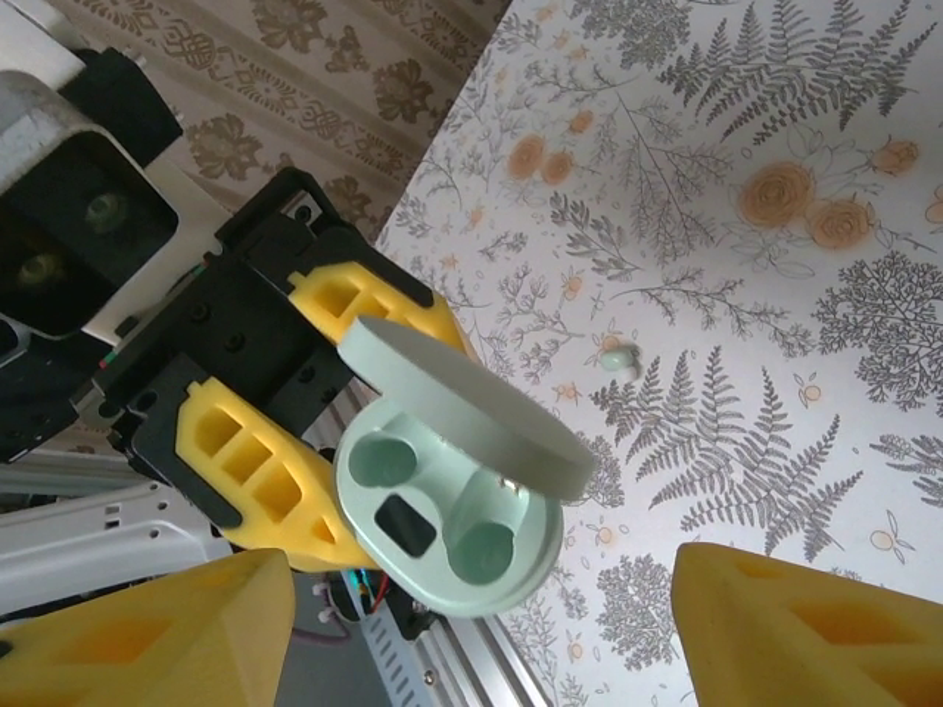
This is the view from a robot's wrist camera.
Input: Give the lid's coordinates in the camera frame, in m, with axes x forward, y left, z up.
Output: (0.095, -0.001, -0.010)
